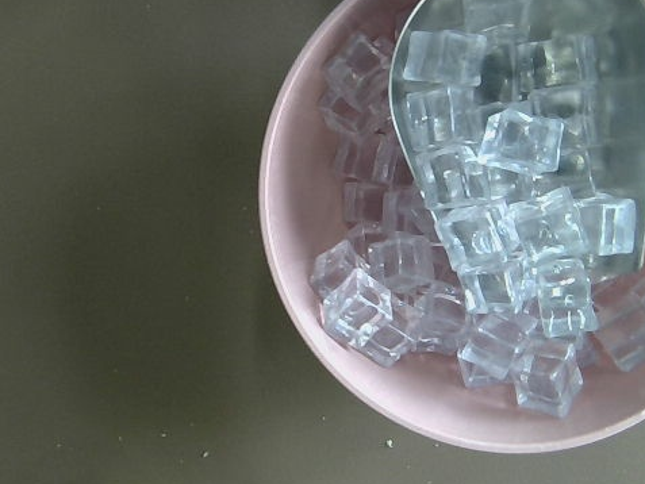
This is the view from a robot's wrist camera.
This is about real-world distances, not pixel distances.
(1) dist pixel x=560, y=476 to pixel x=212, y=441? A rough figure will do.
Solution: 19cm
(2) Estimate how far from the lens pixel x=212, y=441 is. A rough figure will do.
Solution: 34cm
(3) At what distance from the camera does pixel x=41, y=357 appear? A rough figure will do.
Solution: 33cm
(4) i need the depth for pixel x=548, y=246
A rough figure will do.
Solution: 25cm
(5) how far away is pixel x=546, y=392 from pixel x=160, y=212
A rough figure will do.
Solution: 21cm
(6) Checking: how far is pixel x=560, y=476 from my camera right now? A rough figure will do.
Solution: 36cm
